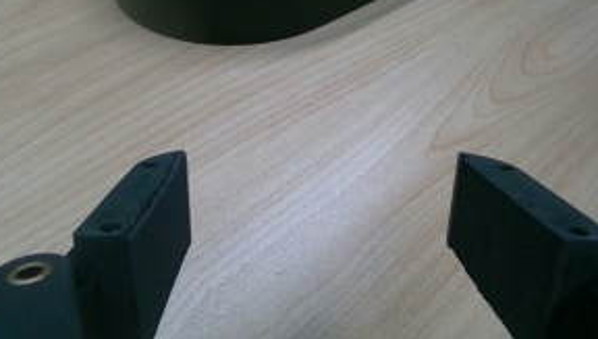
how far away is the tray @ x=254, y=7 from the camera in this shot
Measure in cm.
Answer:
I'd estimate 21.4 cm.
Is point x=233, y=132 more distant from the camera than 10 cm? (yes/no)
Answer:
Yes.
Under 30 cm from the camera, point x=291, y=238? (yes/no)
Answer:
Yes.
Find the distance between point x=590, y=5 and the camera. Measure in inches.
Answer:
It's roughly 10.5 in from the lens.
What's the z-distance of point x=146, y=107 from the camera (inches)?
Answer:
It's 7.7 in away.
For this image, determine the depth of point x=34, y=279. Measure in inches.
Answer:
Approximately 2.5 in.
